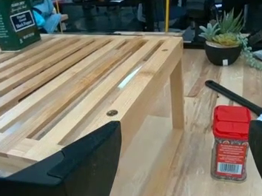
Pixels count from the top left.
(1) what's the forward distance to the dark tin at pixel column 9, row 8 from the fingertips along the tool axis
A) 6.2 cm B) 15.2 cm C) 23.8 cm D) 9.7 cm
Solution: C)
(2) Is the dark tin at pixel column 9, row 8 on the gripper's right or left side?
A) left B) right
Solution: A)
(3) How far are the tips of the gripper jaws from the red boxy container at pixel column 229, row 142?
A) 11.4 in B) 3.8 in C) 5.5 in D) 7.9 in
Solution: D)
